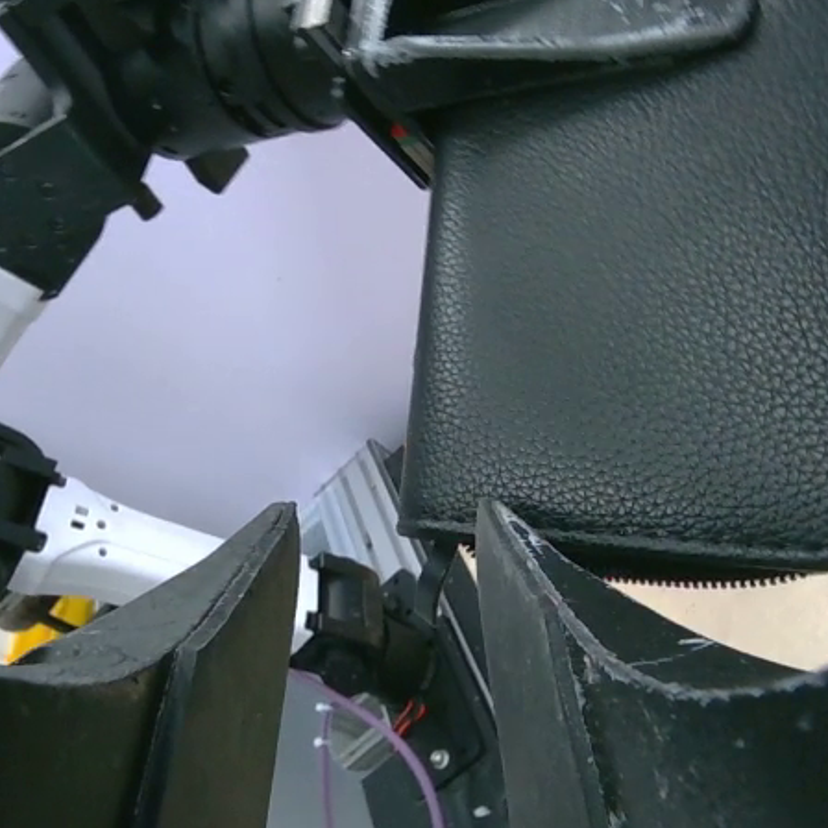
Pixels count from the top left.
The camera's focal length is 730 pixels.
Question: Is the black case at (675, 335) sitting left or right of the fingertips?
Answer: right

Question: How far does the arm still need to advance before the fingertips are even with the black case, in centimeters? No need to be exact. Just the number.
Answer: 2

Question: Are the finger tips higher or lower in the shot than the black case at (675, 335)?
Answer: lower

